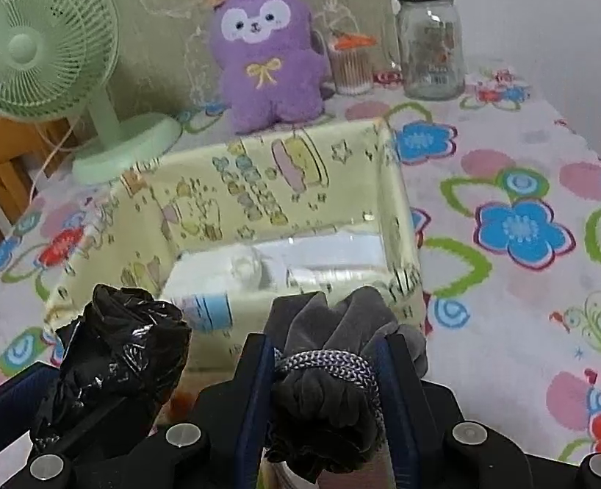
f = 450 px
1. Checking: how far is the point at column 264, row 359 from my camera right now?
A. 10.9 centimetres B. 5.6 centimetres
A
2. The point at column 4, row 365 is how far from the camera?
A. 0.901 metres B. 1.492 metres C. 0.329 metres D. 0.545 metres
C
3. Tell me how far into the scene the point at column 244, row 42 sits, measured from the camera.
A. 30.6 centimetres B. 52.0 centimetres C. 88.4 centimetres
B
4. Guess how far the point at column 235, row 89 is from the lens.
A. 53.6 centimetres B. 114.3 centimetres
A
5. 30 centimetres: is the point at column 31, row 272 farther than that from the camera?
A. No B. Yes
B
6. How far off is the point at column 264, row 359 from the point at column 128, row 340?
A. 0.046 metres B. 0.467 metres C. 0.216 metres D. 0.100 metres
A
